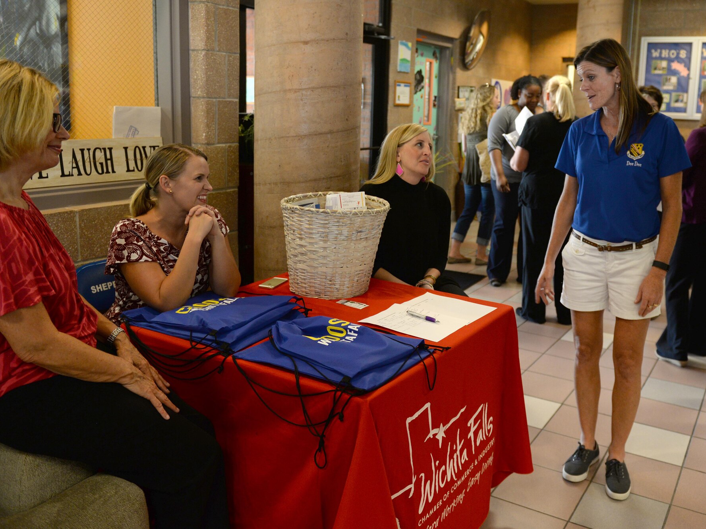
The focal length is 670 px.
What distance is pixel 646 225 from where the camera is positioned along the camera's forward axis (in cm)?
226

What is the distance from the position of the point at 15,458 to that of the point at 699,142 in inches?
132

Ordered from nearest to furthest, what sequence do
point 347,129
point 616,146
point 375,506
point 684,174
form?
1. point 375,506
2. point 616,146
3. point 347,129
4. point 684,174

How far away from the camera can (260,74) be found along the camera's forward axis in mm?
2971

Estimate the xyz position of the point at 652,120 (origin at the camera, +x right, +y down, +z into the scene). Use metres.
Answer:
(0.99, -0.47, 2.22)

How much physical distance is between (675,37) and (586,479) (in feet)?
25.7

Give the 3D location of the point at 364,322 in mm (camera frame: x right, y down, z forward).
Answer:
(33, 163, 1868)

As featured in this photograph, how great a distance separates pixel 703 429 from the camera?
3021 millimetres

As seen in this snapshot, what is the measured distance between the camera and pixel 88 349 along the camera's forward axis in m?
1.52

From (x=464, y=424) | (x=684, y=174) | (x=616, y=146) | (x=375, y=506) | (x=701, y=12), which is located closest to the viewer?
(x=375, y=506)

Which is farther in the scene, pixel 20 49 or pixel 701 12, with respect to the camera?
pixel 701 12

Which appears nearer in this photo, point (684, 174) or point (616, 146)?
point (616, 146)

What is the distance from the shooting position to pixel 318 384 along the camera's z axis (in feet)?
4.87

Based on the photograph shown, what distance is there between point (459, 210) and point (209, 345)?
7.18m

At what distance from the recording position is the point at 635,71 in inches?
345

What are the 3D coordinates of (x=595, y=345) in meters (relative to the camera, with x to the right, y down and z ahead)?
(0.89, 0.30, 2.47)

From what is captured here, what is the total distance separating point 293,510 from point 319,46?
196 cm

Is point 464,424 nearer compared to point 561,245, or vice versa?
point 464,424

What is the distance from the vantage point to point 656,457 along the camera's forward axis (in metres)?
2.75

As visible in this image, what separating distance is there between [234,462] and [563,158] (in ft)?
5.21

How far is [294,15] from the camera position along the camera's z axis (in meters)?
2.82

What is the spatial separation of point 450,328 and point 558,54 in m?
9.26

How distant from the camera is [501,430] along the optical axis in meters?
2.22
